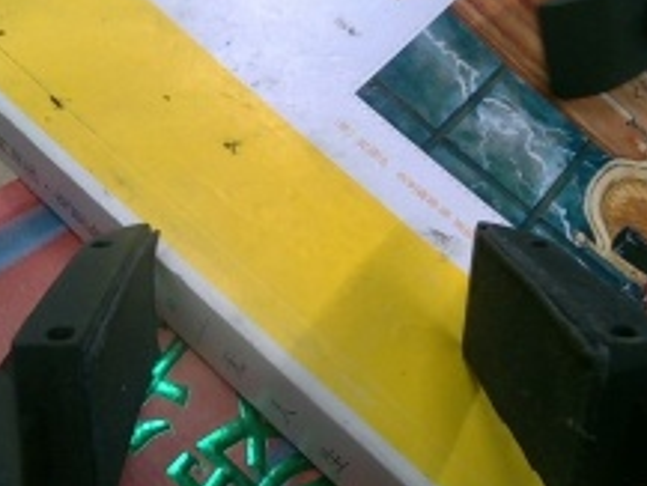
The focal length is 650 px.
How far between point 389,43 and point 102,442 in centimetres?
10.1

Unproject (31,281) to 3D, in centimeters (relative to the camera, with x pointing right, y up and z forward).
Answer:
(-4.7, -0.6, 10.0)

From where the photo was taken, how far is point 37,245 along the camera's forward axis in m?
0.10

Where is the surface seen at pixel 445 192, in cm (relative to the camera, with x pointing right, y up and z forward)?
(2.3, 1.0, 12.9)

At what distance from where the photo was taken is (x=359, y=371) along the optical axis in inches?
4.05

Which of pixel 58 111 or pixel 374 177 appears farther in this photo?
pixel 374 177

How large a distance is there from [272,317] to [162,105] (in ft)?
0.12

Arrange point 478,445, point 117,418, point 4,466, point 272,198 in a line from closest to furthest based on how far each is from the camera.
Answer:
1. point 4,466
2. point 117,418
3. point 478,445
4. point 272,198

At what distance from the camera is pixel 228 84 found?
4.76 inches

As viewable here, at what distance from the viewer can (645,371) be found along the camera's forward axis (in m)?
0.07

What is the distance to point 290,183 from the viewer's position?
0.381ft

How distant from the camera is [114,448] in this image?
7.1 cm

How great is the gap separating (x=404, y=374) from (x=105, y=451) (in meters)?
0.05

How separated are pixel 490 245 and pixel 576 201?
61 millimetres

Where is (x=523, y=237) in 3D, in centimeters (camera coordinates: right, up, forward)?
(2.7, 0.1, 9.1)

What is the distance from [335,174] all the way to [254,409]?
4.5cm

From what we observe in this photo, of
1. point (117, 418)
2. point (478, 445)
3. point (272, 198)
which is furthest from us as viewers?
point (272, 198)

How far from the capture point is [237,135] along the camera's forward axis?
0.12 metres

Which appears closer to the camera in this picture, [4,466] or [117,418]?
[4,466]

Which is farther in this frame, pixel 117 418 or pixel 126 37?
pixel 126 37

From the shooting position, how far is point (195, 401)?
10.5 cm

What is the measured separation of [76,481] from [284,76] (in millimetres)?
86

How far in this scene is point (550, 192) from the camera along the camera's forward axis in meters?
0.14
